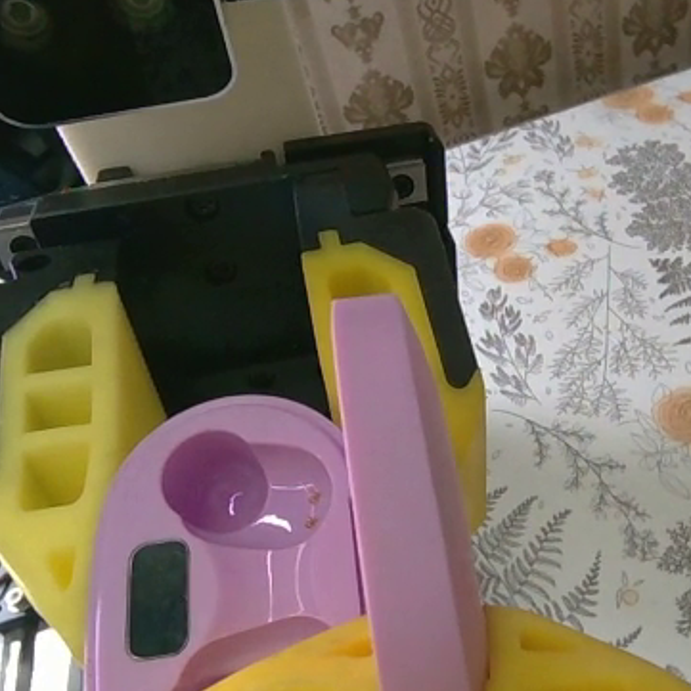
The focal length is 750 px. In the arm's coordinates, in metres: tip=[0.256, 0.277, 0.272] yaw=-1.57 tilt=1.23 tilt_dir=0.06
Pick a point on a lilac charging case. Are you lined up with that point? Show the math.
Lilac charging case: at (226, 513)
Spot straight below the gripper: (439, 649)
Gap right in the picture ≈ -0.031 m
Gap up in the picture ≈ 0.022 m
Picture right, in the arm's axes = (cos(yaw), sin(yaw)) = (cos(-1.57), sin(-1.57)) = (0.001, -1.000)
Picture up, in the arm's axes = (-sin(yaw), cos(yaw)) = (1.000, 0.001)
Move = gap right · picture right + gap up · picture up = -0.031 · (0.001, -1.000) + 0.022 · (1.000, 0.001) = (0.022, 0.031) m
Goal = tip + move = (0.256, 0.277) + (0.022, 0.031) = (0.278, 0.308) m
Distance to move = √(0.022² + 0.031²) = 0.038 m
Lined up (within 0.02 m)? 0.038 ≥ 0.02, so no
